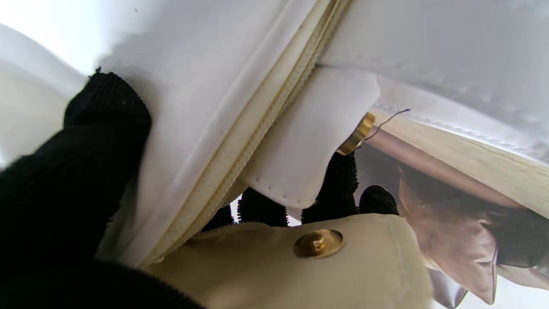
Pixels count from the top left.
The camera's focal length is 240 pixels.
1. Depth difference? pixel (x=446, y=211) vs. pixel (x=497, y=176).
92 mm
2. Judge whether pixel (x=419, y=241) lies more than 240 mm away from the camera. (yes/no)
yes
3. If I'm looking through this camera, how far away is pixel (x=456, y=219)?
413 mm
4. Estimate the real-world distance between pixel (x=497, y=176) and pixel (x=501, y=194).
131 mm
